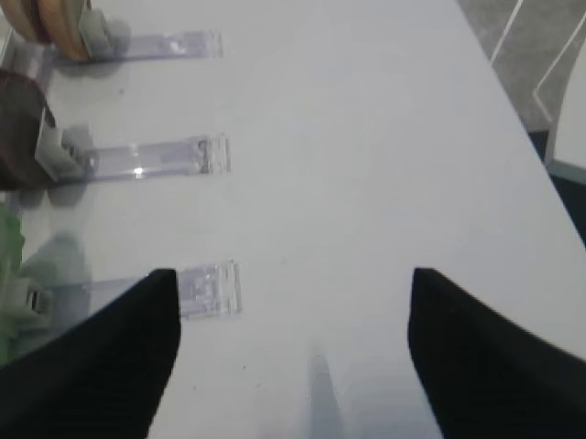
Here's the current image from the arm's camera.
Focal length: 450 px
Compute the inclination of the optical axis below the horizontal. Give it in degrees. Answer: 60
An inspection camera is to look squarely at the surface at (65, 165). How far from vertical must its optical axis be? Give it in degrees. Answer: 89
